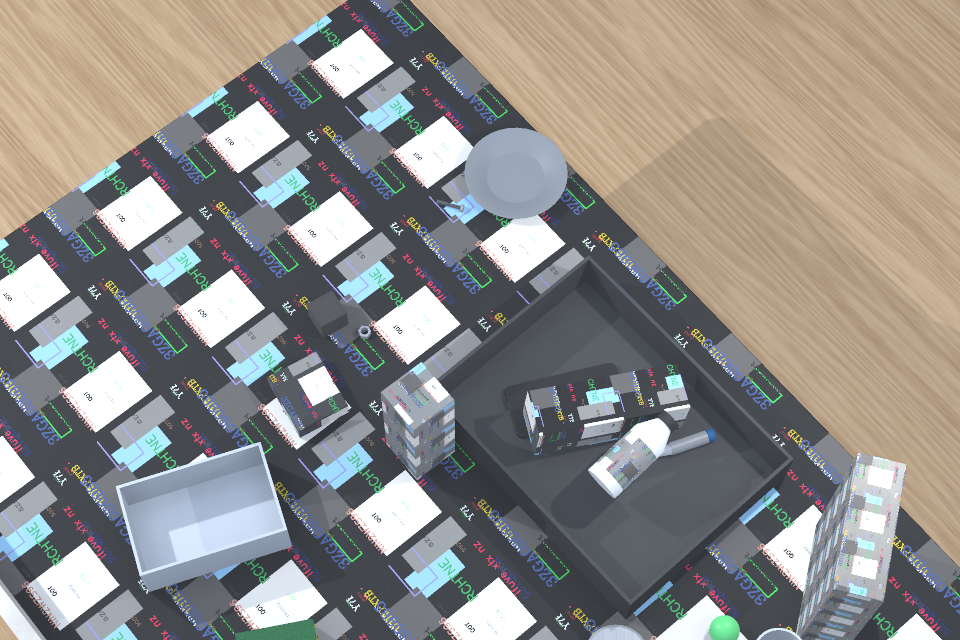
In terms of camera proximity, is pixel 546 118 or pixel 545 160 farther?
pixel 546 118

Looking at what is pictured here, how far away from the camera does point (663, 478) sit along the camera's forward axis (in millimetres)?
2539

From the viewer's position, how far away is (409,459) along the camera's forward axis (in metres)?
2.49

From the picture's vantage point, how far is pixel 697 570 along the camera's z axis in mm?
2491

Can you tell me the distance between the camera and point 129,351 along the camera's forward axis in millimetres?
2611

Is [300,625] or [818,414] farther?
[818,414]

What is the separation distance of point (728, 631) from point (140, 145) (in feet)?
3.62

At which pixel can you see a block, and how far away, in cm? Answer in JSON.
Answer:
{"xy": [327, 314], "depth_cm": 259.1}

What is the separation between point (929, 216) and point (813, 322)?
0.31m

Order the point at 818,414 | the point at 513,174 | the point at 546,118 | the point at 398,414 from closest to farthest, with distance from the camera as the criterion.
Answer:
1. the point at 398,414
2. the point at 513,174
3. the point at 818,414
4. the point at 546,118

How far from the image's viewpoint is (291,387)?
2.56 metres

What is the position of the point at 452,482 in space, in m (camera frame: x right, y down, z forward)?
(-0.037, 0.221, 2.537)

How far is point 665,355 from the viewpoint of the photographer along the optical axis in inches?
102.12

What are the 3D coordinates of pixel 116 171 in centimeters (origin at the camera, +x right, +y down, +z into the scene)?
(-53.2, -21.7, 272.5)

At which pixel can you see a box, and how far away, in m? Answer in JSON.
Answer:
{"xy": [308, 394], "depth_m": 2.557}

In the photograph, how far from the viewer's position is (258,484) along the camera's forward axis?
2531mm

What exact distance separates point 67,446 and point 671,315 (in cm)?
86.0

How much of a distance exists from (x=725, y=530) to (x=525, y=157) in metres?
0.63

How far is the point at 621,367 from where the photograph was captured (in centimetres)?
260.4
